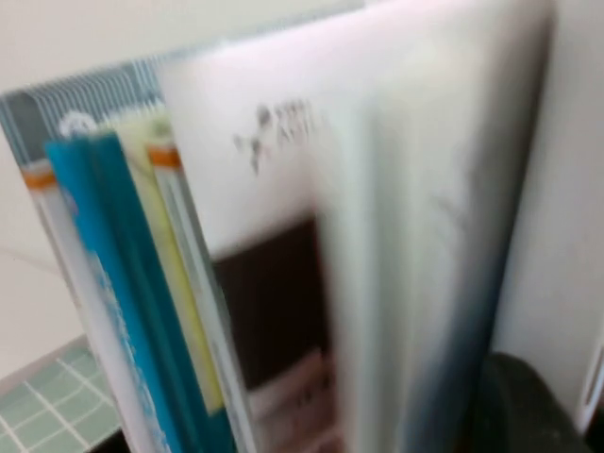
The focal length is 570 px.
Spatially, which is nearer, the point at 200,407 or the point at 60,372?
the point at 200,407

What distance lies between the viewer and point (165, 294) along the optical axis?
0.215m

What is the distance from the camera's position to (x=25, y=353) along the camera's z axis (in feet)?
2.170

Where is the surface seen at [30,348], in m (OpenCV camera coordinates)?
(-0.308, 0.135, 0.671)

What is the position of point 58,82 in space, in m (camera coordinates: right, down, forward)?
(-0.091, -0.058, 0.222)

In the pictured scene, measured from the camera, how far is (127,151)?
192 mm

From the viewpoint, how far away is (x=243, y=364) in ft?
0.646

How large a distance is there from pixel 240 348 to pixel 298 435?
60 mm

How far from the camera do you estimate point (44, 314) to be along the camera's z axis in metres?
0.740

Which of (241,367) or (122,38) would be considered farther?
(122,38)

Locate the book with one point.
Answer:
(284, 160)

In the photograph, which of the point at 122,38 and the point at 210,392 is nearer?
the point at 210,392

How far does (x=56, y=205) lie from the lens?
201 mm

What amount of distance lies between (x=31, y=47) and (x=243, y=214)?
0.477 meters

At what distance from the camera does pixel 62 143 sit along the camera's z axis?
18.5 centimetres

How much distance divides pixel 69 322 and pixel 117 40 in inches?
14.73

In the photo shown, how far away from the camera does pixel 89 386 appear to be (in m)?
0.579

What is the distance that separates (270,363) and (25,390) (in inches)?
19.19
